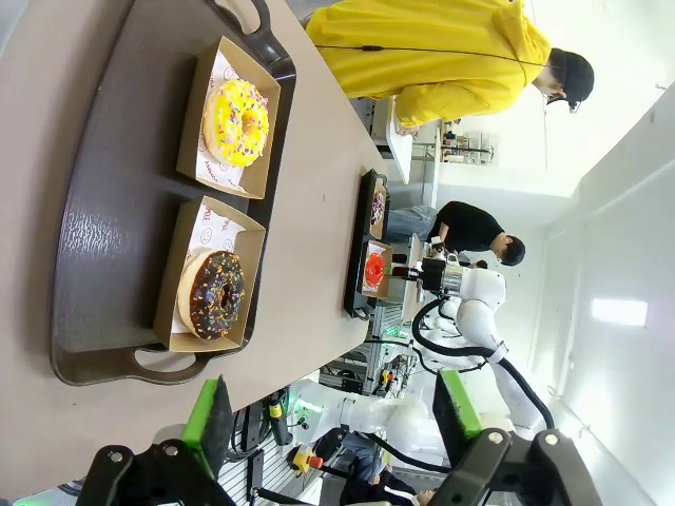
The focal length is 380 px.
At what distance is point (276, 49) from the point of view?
43.4 centimetres

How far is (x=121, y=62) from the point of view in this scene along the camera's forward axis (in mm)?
245

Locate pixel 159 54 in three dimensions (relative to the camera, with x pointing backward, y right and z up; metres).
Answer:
(-0.282, -0.158, 0.183)

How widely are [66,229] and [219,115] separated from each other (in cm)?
17.9

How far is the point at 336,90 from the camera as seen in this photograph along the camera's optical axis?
0.712 metres

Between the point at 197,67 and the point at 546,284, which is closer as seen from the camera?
the point at 197,67

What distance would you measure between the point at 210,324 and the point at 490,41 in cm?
92.7

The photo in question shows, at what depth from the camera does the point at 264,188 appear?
1.417 feet

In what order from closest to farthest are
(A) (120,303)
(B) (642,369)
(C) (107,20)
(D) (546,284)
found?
(C) (107,20)
(A) (120,303)
(B) (642,369)
(D) (546,284)

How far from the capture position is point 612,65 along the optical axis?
2.513m

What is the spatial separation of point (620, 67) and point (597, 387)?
287.0cm

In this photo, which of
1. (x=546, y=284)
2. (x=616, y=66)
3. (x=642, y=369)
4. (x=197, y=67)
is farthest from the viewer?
(x=546, y=284)

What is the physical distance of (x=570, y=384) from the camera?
10.581 ft

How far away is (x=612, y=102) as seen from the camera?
2.782 meters

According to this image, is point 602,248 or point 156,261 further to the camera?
point 602,248

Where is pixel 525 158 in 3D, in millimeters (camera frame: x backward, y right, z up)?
(-3992, 2210, 1167)

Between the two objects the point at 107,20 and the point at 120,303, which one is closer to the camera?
the point at 107,20

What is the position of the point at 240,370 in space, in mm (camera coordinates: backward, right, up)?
(-498, -131, -154)

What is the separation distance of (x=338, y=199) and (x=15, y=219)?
647mm

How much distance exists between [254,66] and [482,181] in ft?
14.188

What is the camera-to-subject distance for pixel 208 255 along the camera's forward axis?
35.5 centimetres

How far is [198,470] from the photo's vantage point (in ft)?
0.265

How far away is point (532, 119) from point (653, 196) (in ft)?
6.688
